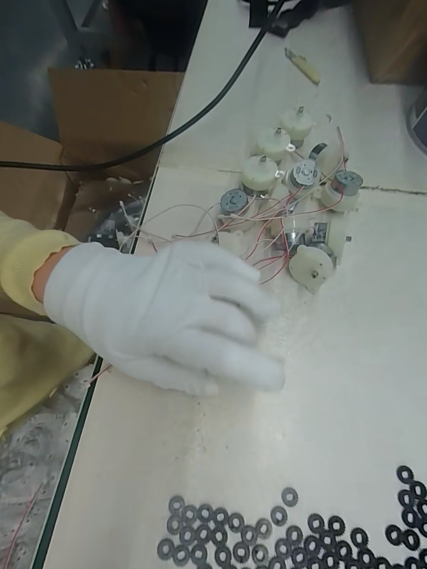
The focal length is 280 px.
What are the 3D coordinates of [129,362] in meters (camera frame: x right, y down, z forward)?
(-0.056, 0.052, 0.187)

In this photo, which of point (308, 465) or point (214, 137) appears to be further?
point (214, 137)

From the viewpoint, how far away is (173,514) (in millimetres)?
184

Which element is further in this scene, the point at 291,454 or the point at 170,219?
the point at 170,219

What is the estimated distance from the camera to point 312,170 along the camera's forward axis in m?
0.253

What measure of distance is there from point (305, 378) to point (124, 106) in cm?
65.7

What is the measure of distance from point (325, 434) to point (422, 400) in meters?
0.079

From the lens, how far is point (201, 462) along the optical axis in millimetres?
196

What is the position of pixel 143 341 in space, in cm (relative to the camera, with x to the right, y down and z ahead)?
(-4.5, 3.7, 18.0)

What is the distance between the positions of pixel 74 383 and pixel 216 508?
20.2 centimetres

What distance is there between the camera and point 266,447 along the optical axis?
0.200 meters

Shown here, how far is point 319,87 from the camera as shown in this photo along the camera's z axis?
0.335 meters

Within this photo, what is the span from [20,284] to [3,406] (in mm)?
88

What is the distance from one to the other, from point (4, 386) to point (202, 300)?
16.0 cm

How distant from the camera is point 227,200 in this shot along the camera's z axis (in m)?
0.245

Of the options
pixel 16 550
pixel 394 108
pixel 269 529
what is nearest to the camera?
pixel 269 529

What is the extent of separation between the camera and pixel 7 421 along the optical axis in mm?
198

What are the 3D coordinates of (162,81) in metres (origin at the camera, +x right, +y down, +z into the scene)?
(-0.098, -0.389, 0.537)

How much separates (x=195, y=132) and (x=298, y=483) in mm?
339

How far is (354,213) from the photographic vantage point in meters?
0.268

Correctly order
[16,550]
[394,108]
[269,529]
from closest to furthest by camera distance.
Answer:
[269,529] < [16,550] < [394,108]

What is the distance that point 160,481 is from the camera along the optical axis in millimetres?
191

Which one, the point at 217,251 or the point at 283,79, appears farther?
the point at 283,79
